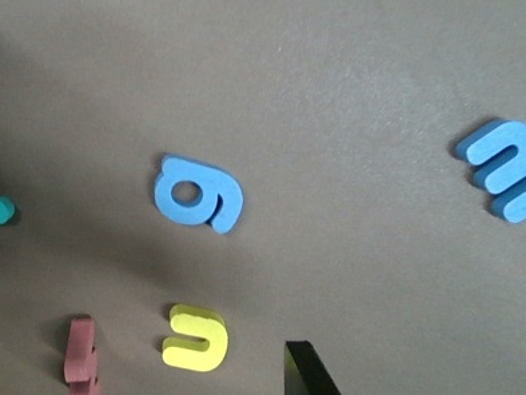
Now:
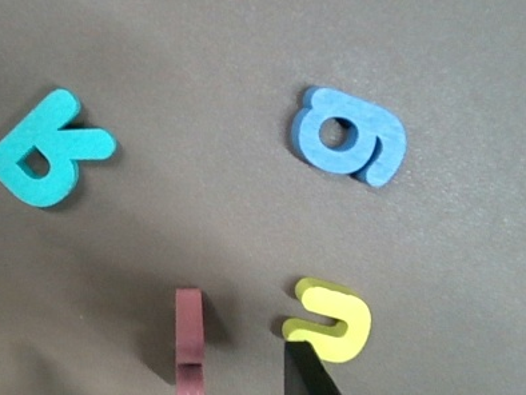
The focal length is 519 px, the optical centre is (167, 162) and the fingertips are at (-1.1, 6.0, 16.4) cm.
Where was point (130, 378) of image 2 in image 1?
[39, 392]
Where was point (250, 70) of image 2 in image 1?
[115, 143]
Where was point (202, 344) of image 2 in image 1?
[94, 363]
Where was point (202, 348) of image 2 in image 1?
[94, 366]
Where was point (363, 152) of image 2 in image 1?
[208, 207]
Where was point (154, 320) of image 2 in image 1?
[55, 346]
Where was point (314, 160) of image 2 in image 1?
[169, 215]
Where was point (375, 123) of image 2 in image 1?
[216, 183]
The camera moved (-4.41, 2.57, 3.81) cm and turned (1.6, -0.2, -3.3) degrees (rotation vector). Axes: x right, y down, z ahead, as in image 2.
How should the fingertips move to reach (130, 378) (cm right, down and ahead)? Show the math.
Same point in image 1: (39, 392)
Lens distortion: small
Without the rotation = (39, 392) rotated by (-1.6, 0.2, 3.3) degrees = (26, 401)
Disparity in x = 26 - 130 = -104 px
Pixels from centre = 26 - 167 = -141 px
Depth = (focal length * move right - pixels from centre * move ahead) / disparity = (519 * (-4.41) - (-141) * 3.81) / (-104) = (-2288.79 - (-537.21)) / (-104) = -1751.58 / (-104) = 16.8 cm
Right of the camera = (x - centre x) * depth / focal length = (130 - 167) * 16.8 / 519 = -1.2 cm
Down from the camera = (y - centre y) * depth / focal length = (378 - 162) * 16.8 / 519 = 7.0 cm
From the fingertips = (right, down, depth) - fingertips = (-1.2, 7.0, 16.8) - (-1.1, 6.0, 16.4) = (-0.1, 1.0, 0.4) cm
Would the fingertips close on that exact spot? maybe
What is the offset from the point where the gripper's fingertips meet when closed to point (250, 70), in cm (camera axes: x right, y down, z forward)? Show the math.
Same point in image 1: (115, 143)
Lens distortion: small
Without the rotation = (115, 143) rotated by (-1.6, 0.2, 3.3) degrees = (118, 155)
Disparity in x = 118 - 250 = -132 px
Pixels from centre = 118 - 167 = -49 px
Depth = (focal length * move right - pixels from centre * move ahead) / disparity = (519 * (-4.41) - (-49) * 3.81) / (-132) = (-2288.79 - (-186.69)) / (-132) = -2102.1 / (-132) = 15.9 cm
Right of the camera = (x - centre x) * depth / focal length = (250 - 167) * 15.9 / 519 = 2.5 cm
Down from the camera = (y - centre y) * depth / focal length = (70 - 162) * 15.9 / 519 = -2.8 cm
From the fingertips = (right, down, depth) - fingertips = (2.5, -2.8, 15.9) - (-1.1, 6.0, 16.4) = (3.6, -8.8, -0.5) cm
Would the fingertips close on that exact spot? no
